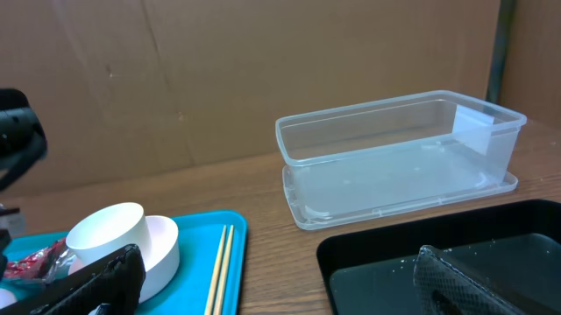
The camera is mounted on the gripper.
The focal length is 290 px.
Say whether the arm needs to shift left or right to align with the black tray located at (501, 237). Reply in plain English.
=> Should be right.
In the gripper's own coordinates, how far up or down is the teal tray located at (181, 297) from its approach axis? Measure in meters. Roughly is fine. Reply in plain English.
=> In the end effector's frame, the vertical correction needed to align with the teal tray located at (181, 297) is 0.20 m down.
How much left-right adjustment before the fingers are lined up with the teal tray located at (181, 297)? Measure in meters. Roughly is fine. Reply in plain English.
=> About 0.11 m left.
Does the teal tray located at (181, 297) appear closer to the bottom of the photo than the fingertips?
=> Yes.
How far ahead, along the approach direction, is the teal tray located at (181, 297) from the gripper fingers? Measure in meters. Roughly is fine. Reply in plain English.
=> It's 0.15 m.
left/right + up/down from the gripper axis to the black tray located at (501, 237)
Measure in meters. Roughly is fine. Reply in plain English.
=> The gripper should go 0.25 m right and 0.15 m down.
